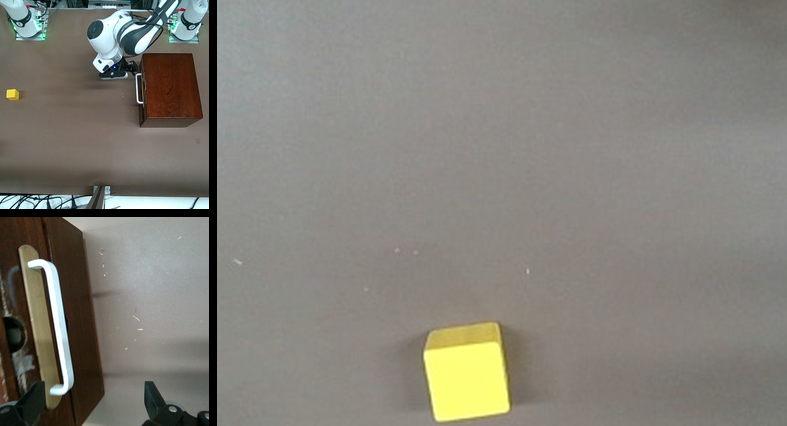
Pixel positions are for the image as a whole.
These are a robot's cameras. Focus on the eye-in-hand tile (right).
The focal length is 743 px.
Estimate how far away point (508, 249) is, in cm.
50.7
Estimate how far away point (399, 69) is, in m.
0.484
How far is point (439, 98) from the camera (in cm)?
48.7
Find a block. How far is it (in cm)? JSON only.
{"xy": [466, 371], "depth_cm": 47.5}
